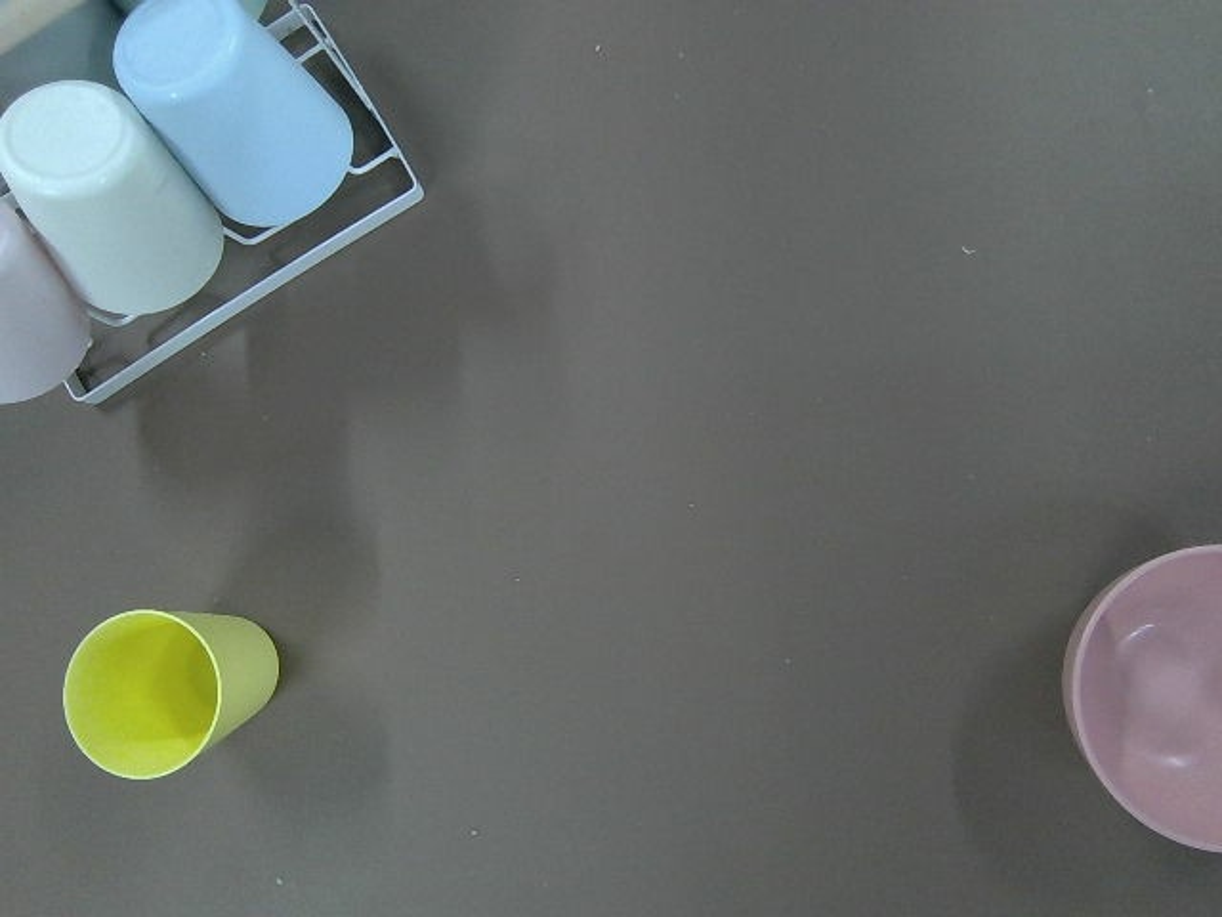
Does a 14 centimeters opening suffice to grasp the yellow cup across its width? yes
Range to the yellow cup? Close to 44.8 centimeters.
